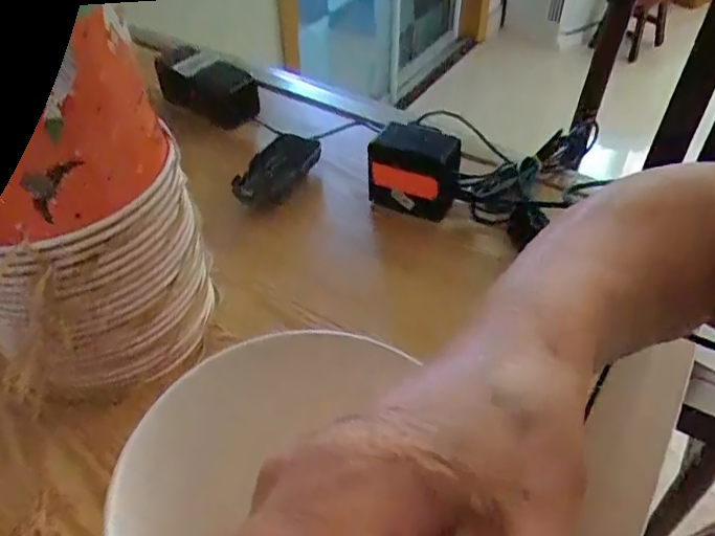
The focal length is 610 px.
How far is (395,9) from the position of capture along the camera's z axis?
7.559 feet

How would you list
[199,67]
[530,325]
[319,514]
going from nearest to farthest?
1. [319,514]
2. [530,325]
3. [199,67]

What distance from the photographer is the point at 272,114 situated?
2.689ft

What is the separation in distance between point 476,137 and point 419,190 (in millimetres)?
113

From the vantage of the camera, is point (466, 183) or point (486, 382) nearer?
point (486, 382)

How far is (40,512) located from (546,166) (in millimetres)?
550

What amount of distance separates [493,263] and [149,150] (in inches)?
12.68

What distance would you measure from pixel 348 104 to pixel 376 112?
42 millimetres

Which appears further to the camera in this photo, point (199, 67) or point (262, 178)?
point (199, 67)

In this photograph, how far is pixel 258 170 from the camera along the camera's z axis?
25.01 inches

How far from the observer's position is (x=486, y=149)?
0.64 m

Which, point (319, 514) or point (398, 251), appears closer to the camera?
point (319, 514)

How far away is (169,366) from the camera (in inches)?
18.08

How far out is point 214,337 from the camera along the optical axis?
1.619ft

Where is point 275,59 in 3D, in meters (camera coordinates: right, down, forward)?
(-0.214, -0.548, 1.592)

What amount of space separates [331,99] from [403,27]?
73.27 inches

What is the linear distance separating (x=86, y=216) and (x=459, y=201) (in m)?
0.34

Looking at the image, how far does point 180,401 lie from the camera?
0.952ft

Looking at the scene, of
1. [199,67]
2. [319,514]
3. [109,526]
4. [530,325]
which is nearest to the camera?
[319,514]

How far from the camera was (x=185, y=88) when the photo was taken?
74.1cm

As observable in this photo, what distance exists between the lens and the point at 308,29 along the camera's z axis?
2.78 metres

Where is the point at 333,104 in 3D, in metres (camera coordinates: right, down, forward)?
(-0.031, -0.213, 0.789)

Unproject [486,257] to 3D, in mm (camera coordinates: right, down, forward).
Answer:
(119, -10, 562)
